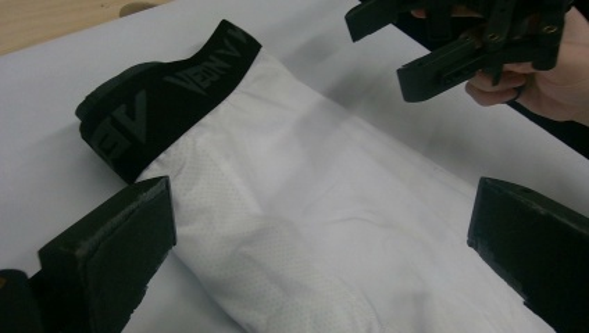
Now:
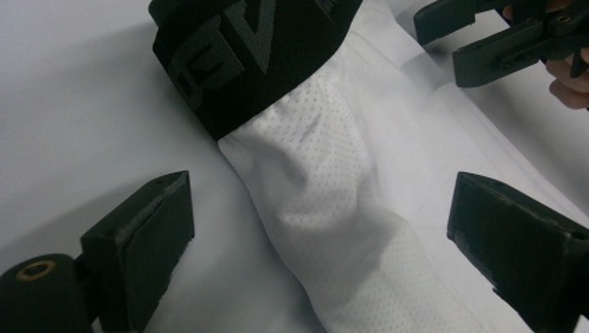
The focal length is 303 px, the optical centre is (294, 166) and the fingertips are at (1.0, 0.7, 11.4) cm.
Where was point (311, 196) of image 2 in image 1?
[185, 213]
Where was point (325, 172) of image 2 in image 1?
[192, 197]
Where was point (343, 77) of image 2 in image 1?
[215, 131]
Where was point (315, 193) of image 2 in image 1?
[186, 211]
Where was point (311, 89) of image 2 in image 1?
[179, 146]
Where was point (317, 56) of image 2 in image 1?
[183, 125]
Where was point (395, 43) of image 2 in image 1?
[285, 89]
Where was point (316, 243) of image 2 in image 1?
[196, 244]
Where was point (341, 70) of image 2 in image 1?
[212, 127]
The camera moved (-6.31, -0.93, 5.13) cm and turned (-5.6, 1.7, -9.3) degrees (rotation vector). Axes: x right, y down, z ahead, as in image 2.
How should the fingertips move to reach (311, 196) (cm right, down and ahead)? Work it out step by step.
Match in image 1: (185, 213)
Lens distortion: small
Corrected for the turn = (185, 213) rotated by (5.6, -1.7, 9.3) degrees = (172, 165)
Parallax in x = 172 − 311 = -139 px
Pixels from centre = 172 − 294 = -122 px
Depth = (focal length × move right − pixels from centre × move ahead) ÷ parallax = (303 × (-6.31) − (-122) × 5.13) ÷ (-139) = (-1911.93 − (-625.86)) ÷ (-139) = -1286.07 ÷ (-139) = 9.3 cm
Right of the camera = (x − centre x) × depth ÷ focal length = (311 − 294) × 9.3 ÷ 303 = 0.5 cm
Down from the camera = (y − centre y) × depth ÷ focal length = (196 − 166) × 9.3 ÷ 303 = 0.9 cm
From the fingertips = (right, down, depth) − fingertips = (0.5, 0.9, 9.3) − (1.0, 0.7, 11.4) = (-0.5, 0.2, -2.1) cm
Would closing now pinch that exact spot? yes
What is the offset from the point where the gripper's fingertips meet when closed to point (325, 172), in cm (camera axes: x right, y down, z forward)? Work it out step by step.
Match in image 1: (192, 197)
Lens distortion: small
Corrected for the turn = (192, 197) rotated by (5.6, -1.7, 9.3) degrees = (181, 150)
Parallax in x = 181 − 325 = -144 px
Pixels from centre = 181 − 294 = -113 px
Depth = (focal length × move right − pixels from centre × move ahead) ÷ parallax = (303 × (-6.31) − (-113) × 5.13) ÷ (-144) = (-1911.93 − (-579.69)) ÷ (-144) = -1332.24 ÷ (-144) = 9.3 cm
Right of the camera = (x − centre x) × depth ÷ focal length = (325 − 294) × 9.3 ÷ 303 = 1.0 cm
Down from the camera = (y − centre y) × depth ÷ focal length = (172 − 166) × 9.3 ÷ 303 = 0.2 cm
From the fingertips = (right, down, depth) − fingertips = (1.0, 0.2, 9.3) − (1.0, 0.7, 11.4) = (0.0, -0.5, -2.1) cm
Would closing now pinch that exact spot? maybe
